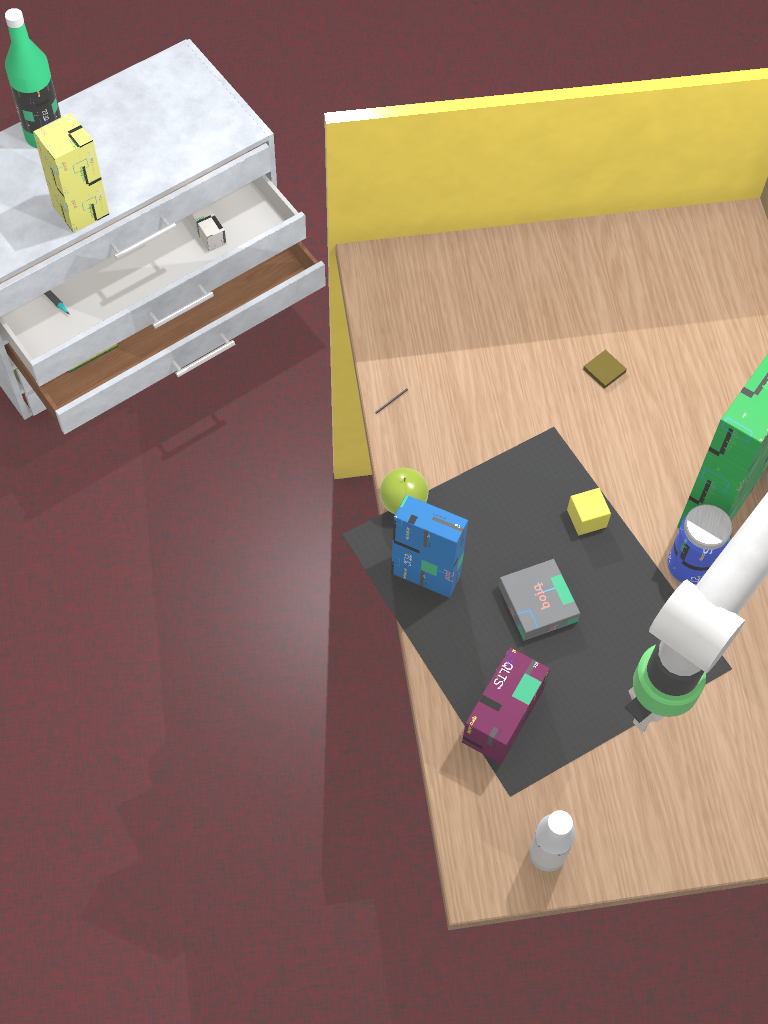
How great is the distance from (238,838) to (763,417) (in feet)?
4.273

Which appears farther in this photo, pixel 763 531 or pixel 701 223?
pixel 701 223

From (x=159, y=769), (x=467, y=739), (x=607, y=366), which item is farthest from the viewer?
(x=159, y=769)

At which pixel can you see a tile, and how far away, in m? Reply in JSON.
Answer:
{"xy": [604, 369], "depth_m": 2.302}

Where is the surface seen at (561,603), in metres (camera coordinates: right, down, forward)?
(0.243, 0.125, 2.097)

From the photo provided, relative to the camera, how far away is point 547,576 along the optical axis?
83.29 inches

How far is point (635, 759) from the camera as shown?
2026 mm

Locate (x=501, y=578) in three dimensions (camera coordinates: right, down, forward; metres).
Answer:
(0.162, 0.092, 2.113)

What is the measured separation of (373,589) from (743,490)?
1.042 metres

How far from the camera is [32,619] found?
9.618ft

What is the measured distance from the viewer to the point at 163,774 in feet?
9.160

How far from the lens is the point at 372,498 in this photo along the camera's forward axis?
306.7 cm

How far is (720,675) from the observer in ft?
6.833

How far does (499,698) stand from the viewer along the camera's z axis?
1.981m

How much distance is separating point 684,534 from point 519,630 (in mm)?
259

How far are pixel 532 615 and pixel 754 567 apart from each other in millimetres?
634

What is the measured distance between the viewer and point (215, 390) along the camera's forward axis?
3180mm

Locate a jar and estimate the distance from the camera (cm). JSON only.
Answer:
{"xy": [699, 542], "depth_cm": 203.7}

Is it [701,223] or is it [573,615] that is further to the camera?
[701,223]
